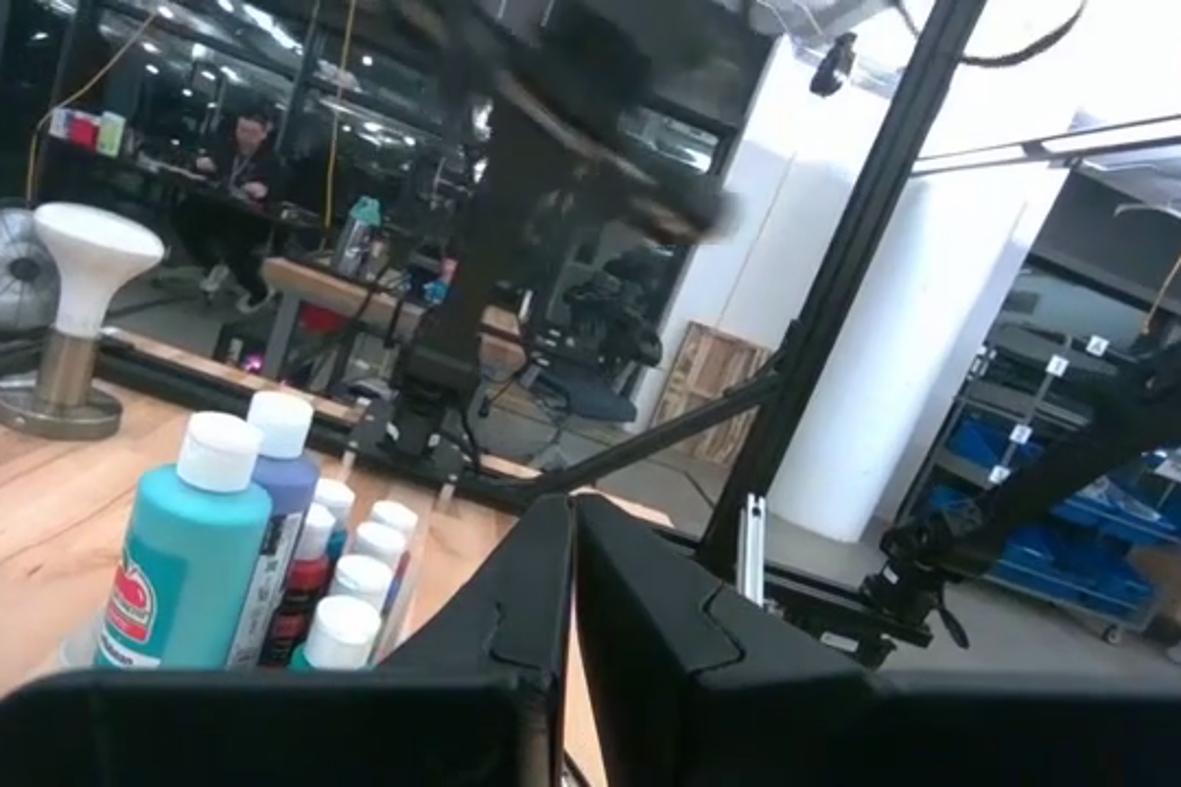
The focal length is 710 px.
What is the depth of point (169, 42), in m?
3.51
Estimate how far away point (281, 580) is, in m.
0.34
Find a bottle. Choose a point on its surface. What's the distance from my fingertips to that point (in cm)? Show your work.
Where the fingertips would meet: pixel (582, 523), depth ≈ 11.0 cm
Bottle: pixel (197, 523), depth ≈ 25.8 cm
Ahead = object depth - fingertip depth = 25.8 - 11.0 = 14.8 cm
Right of the fingertips ≈ -12.7 cm
Down from the fingertips ≈ 2.6 cm
Distance = √(ahead² + right² + down²) = √(14.8² + (-12.7)² + 2.6²) = 19.7 cm
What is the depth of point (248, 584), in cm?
30.0
